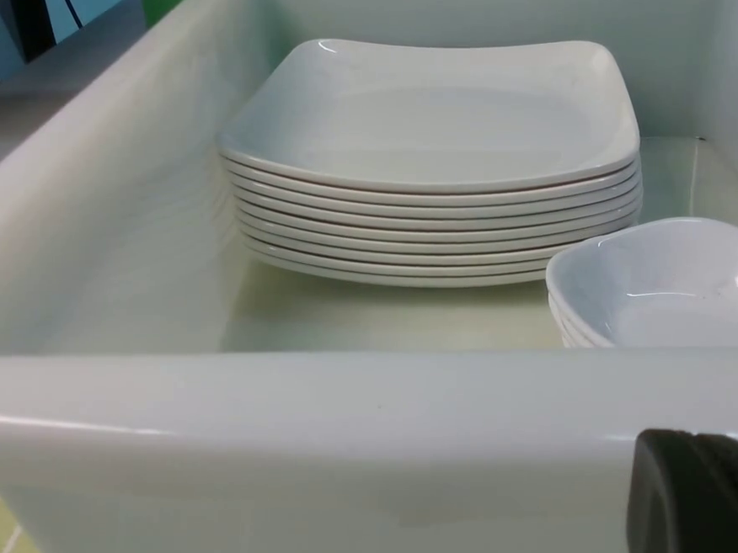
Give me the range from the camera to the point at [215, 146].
16.3 inches
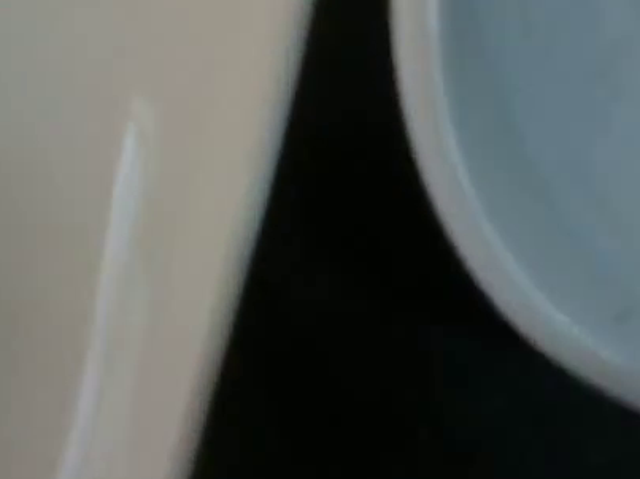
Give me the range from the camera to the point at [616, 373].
5.5 inches
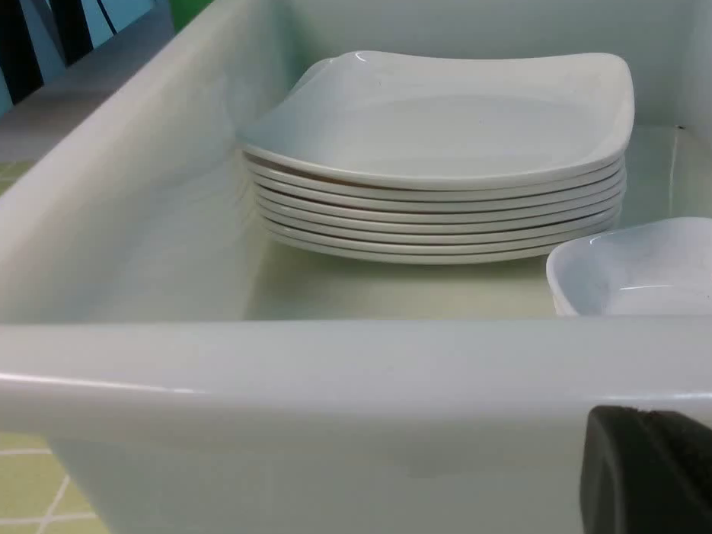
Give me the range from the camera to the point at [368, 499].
6.9 inches
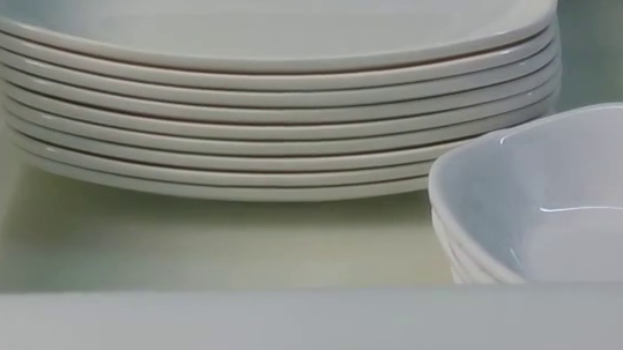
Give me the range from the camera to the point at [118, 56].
14.9 inches
